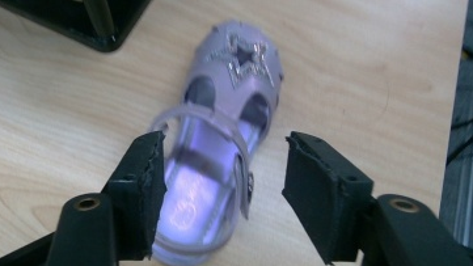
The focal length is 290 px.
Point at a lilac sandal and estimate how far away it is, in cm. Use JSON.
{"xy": [223, 113], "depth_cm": 16.5}
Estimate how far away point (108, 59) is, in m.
0.231
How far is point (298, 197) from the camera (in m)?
0.092
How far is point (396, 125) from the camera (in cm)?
23.2
